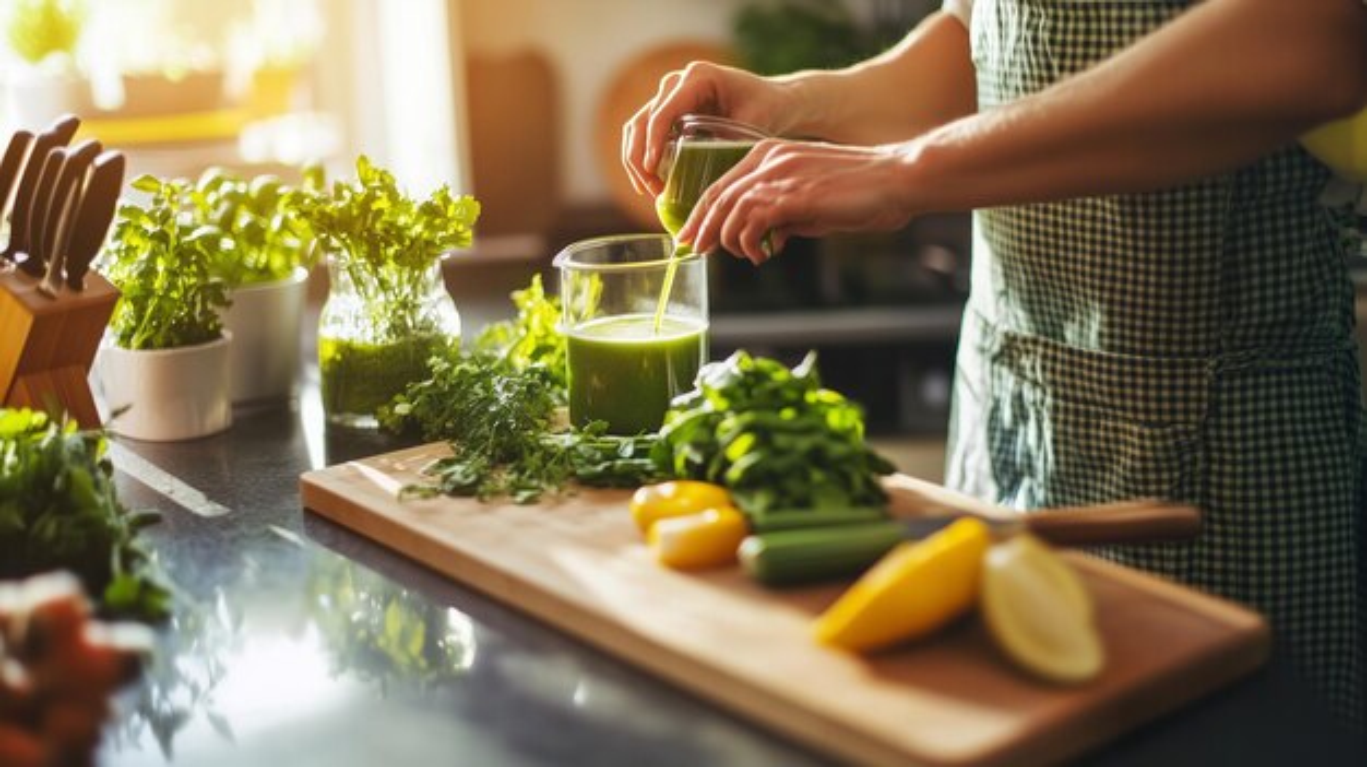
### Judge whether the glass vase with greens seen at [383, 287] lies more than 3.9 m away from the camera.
no

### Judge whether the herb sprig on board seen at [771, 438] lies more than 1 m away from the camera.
yes

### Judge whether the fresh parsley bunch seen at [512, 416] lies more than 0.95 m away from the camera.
yes

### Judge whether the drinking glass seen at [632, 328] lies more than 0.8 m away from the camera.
yes

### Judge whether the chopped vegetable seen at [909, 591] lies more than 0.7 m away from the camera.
yes

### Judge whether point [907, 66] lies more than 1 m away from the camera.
yes

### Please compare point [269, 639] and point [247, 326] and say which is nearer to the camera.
point [269, 639]

